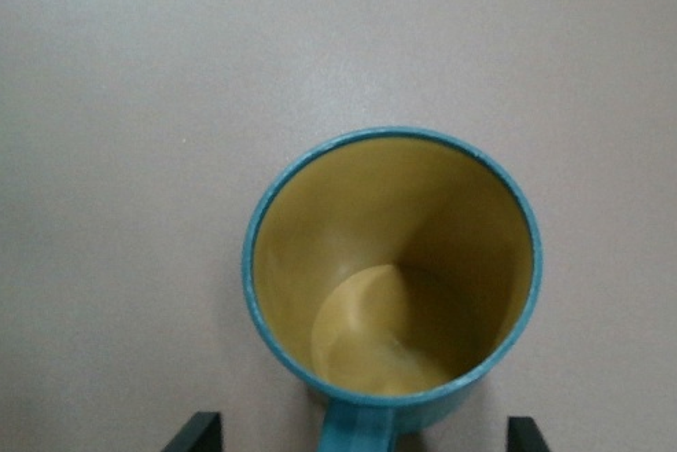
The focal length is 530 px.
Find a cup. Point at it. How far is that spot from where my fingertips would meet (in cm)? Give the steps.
Where the fingertips would meet: pixel (364, 448), depth ≈ 16.4 cm
Cup: pixel (392, 249), depth ≈ 23.5 cm
Forward = object depth - fingertip depth = 23.5 - 16.4 = 7.1 cm
Right of the fingertips ≈ 0.8 cm
Down from the fingertips ≈ -6.1 cm
Straight-line distance = √(forward² + right² + down²) = √(7.1² + 0.8² + (-6.1)²) = 9.4 cm
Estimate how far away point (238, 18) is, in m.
0.319
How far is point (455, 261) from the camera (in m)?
0.225
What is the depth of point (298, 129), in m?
0.283
